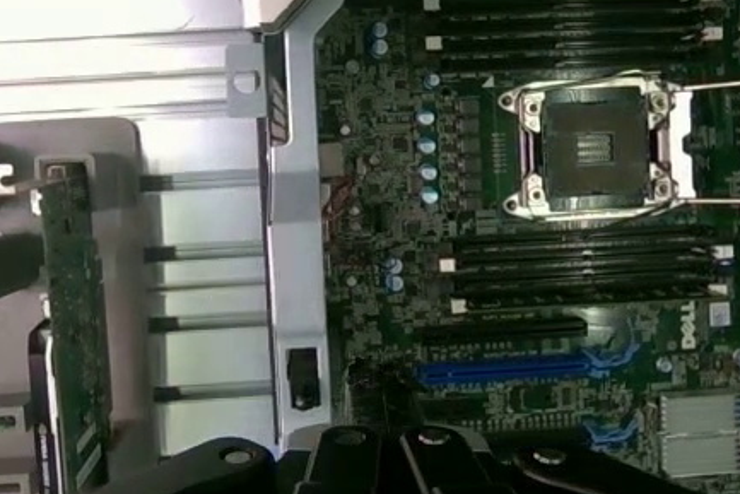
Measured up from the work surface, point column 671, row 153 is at 21 mm.
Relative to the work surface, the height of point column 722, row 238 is 17 mm.
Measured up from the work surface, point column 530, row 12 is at 15 mm.
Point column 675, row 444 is 18 mm above the work surface.
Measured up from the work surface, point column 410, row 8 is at 17 mm.
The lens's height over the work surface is 376 mm.
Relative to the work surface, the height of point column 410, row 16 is 18 mm.
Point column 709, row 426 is 18 mm above the work surface.
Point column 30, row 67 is 0 mm above the work surface.
